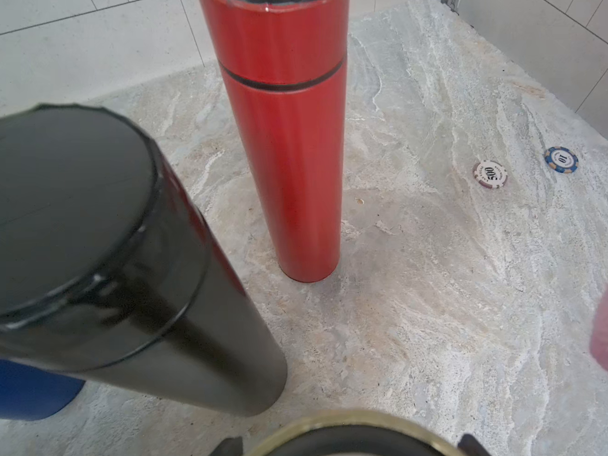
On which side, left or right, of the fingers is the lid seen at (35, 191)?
Left.
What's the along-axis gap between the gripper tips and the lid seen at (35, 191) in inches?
Approximately 0.4in.
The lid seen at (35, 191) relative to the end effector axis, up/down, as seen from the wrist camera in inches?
2.8in up.
